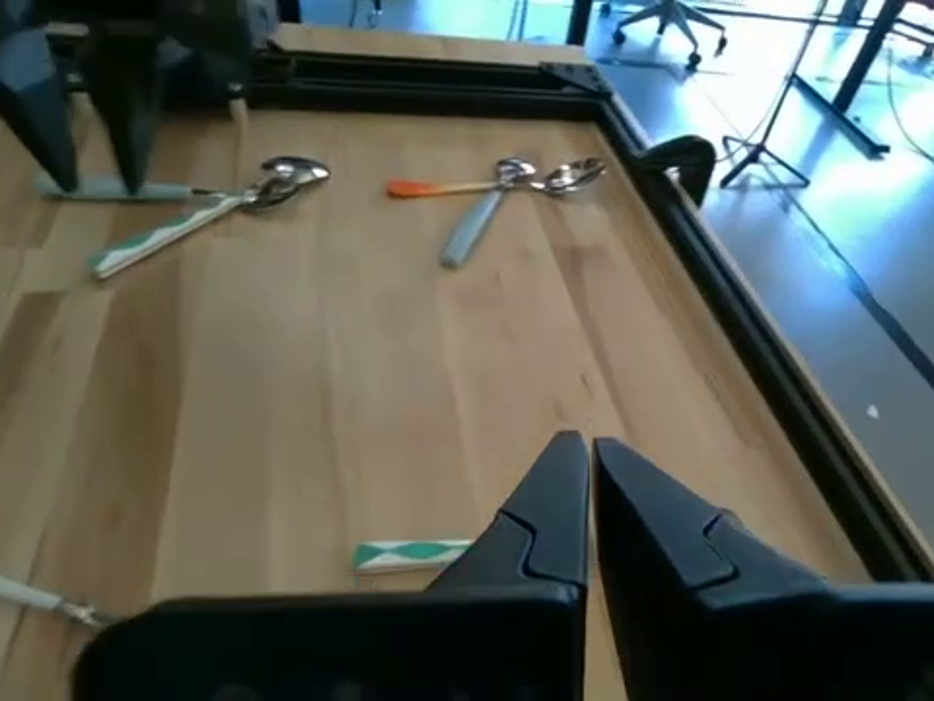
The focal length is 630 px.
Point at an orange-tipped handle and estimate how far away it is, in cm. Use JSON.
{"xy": [403, 187], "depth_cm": 46.8}
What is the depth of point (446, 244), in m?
0.433
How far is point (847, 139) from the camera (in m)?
2.887
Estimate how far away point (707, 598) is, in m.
0.056
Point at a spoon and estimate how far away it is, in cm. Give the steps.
Location: (290, 172)
Edges: (94, 272), (315, 161)
Span in pixels = √((315 - 94)² + (272 - 161)²) = 247 px
Physical span ≈ 16.7 cm
Depth = focal length × physical span / span in pixels = 630 × 16.7 / 247 = 42.6 cm
